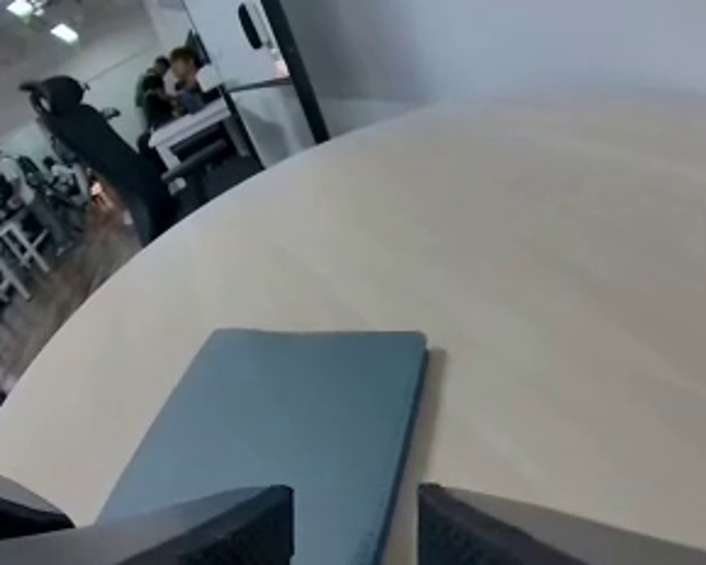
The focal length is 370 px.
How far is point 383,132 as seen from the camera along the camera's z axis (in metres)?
0.534

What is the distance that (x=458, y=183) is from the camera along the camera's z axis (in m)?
0.320

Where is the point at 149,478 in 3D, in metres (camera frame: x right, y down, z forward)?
(-0.109, 0.104, 0.166)

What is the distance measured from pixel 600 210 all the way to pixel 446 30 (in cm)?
73.6

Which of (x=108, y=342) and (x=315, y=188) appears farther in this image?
(x=315, y=188)

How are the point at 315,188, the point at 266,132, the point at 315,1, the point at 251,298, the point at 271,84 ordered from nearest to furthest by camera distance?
the point at 251,298 → the point at 315,188 → the point at 271,84 → the point at 315,1 → the point at 266,132

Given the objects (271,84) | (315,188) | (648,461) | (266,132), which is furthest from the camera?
(266,132)

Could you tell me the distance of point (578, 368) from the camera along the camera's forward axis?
0.146m

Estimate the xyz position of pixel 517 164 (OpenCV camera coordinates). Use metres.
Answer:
(0.150, -0.109, 0.317)

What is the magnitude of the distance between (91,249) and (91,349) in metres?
4.556

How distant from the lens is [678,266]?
16.7cm

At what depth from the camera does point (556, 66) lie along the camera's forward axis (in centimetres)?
55.9

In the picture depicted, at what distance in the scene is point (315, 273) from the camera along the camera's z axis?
27.9cm

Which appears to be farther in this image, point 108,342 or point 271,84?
point 271,84

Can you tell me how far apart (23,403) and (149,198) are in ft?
4.119

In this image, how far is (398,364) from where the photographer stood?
174 mm

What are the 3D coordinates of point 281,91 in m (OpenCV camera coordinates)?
(-0.428, -1.161, 2.089)

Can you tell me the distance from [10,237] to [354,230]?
19.472 feet

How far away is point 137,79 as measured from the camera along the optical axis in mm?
4191

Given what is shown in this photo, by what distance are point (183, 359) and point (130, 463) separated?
86mm

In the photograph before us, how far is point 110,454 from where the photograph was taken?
7.74 inches

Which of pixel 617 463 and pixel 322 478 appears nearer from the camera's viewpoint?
pixel 617 463

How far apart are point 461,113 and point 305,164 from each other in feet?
0.777
